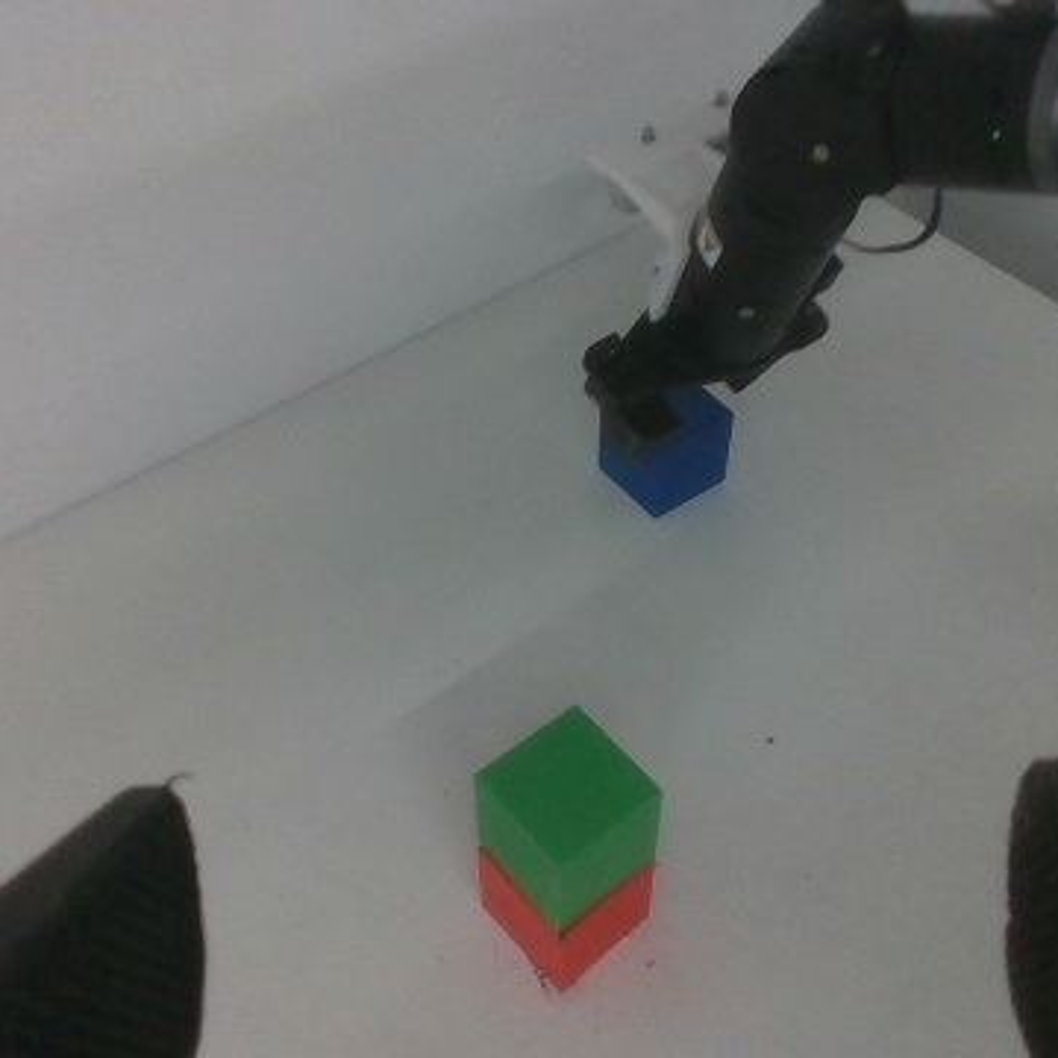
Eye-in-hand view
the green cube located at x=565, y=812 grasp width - 6.5 cm
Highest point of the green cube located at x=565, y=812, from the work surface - 11.5 cm
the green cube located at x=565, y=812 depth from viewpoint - 47.2 cm
